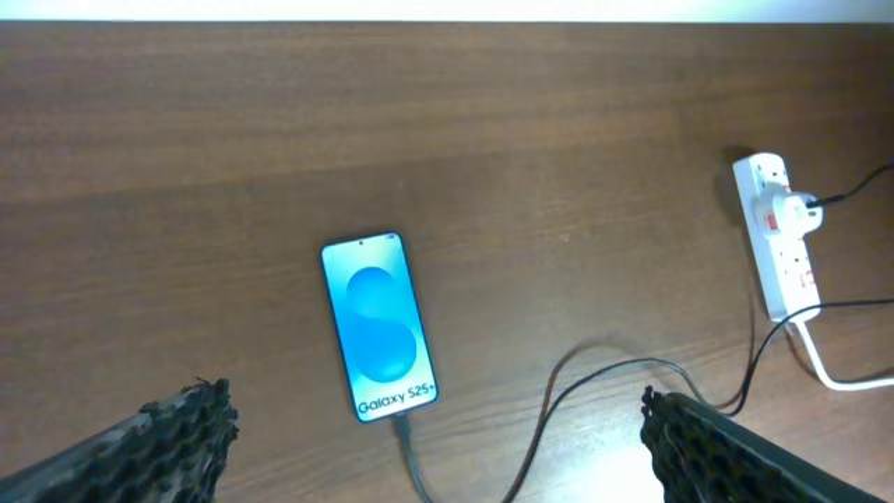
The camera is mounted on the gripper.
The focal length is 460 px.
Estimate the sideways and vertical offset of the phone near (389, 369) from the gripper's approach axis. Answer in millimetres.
52 to the left, then 197 down
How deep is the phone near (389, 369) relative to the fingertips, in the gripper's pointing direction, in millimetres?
244
